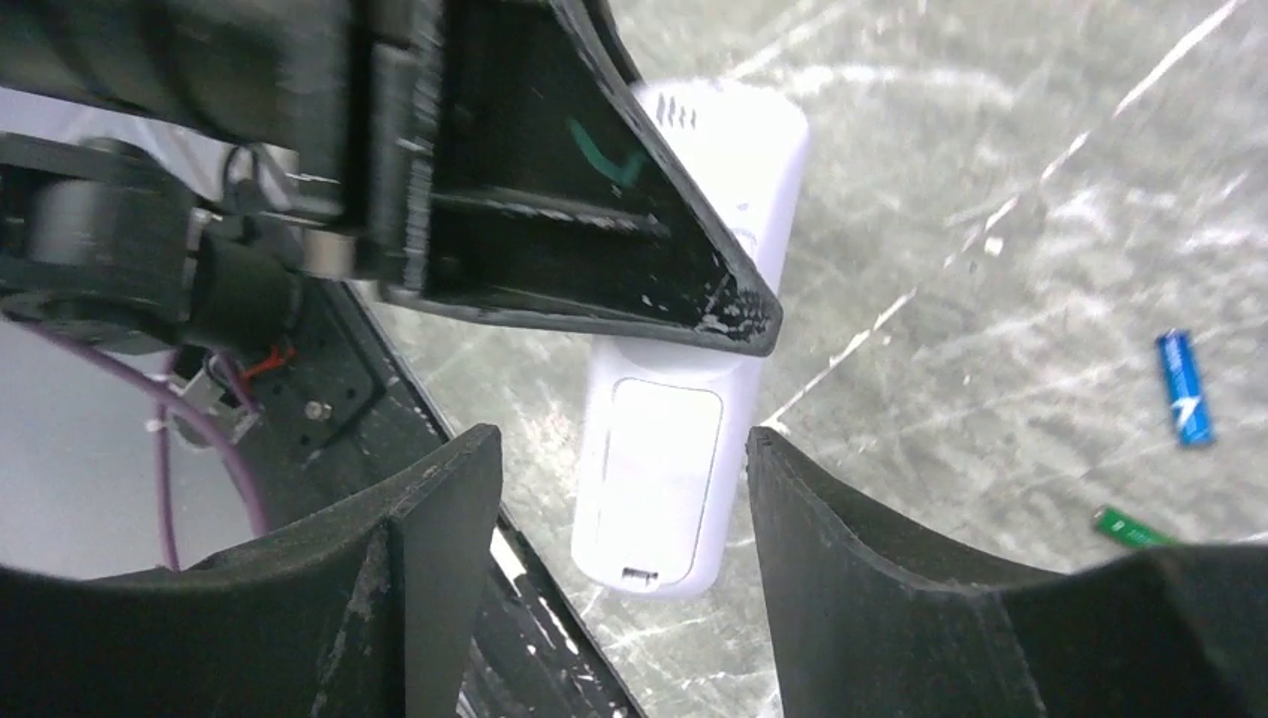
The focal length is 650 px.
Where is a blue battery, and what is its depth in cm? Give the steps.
Position in the image: (1190, 415)
Opposite edges: (1170, 333), (1198, 444)
Size in pixels = sqrt((1198 - 1170)^2 + (444 - 333)^2) = 114 px
Physical size: about 4.3 cm
Distance = focal length * physical size / size in pixels = 650 * 4.3 / 114 = 24.5 cm
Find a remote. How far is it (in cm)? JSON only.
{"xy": [672, 395], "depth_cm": 16.0}
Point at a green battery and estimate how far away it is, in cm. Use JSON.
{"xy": [1116, 524], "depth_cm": 24.0}
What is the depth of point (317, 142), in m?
0.119
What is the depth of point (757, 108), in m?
0.143
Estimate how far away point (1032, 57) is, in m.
0.292
